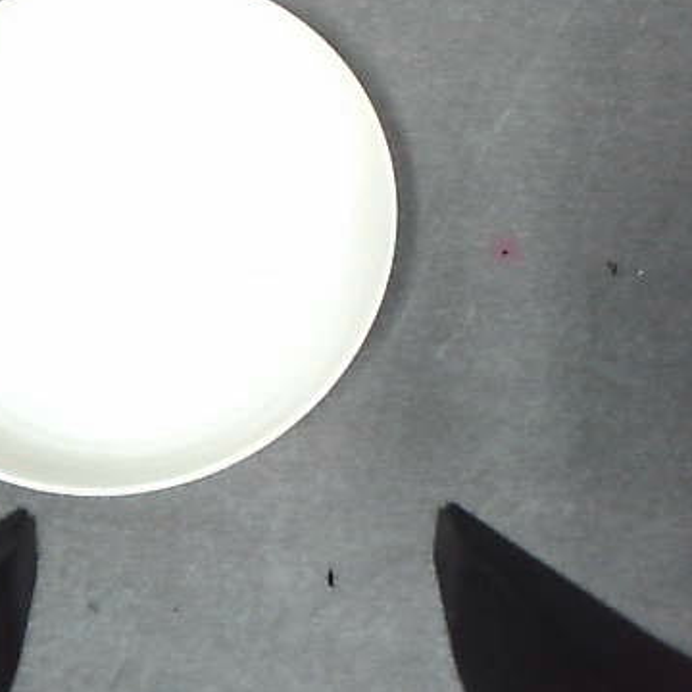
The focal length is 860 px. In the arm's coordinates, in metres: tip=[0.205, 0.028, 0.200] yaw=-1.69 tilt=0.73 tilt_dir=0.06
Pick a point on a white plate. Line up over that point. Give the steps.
White plate: at (116, 233)
Going straight down, the gripper lands at: (314, 599)
Gap right in the image ≈ -0.071 m
Gap up in the image ≈ 0.132 m
Image right, in the arm's axes = (cos(yaw), sin(yaw)) = (cos(-1.69), sin(-1.69)) = (-0.119, -0.993)
Image up, in the arm's axes = (-sin(yaw), cos(yaw)) = (0.993, -0.119)
Move = gap right · image right + gap up · image up = -0.071 · (-0.119, -0.993) + 0.132 · (0.993, -0.119) = (0.140, 0.055) m
Target = tip + move = (0.205, 0.028) + (0.140, 0.055) = (0.345, 0.083) m
Distance to move = √(0.140² + 0.055²) = 0.150 m
Lined up before the move (within 0.02 m)? 0.150 ≥ 0.02, so no
